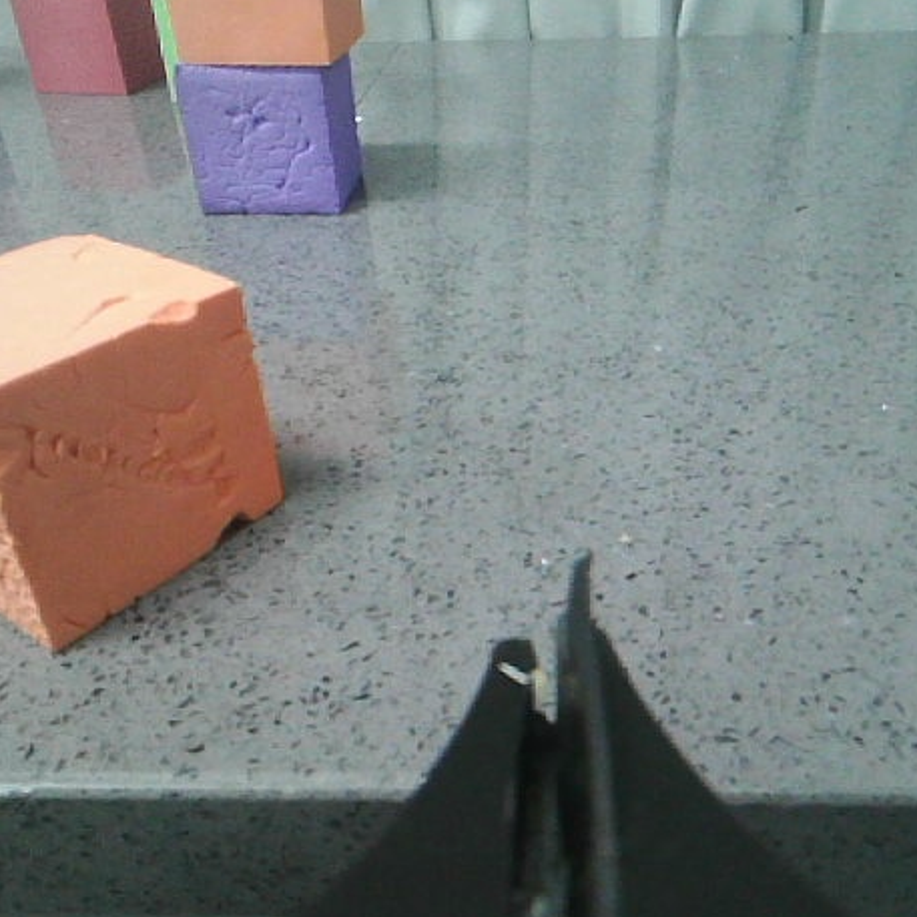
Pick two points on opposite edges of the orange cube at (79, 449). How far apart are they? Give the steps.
Real span ≈ 8.9 cm
Endpoints: (34, 244), (116, 612)
Span in pixels = sqrt((116 - 34)^2 + (612 - 244)^2) = 377 px
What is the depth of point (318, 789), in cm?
17.7
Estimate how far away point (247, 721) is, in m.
0.190
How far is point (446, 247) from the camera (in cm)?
38.5
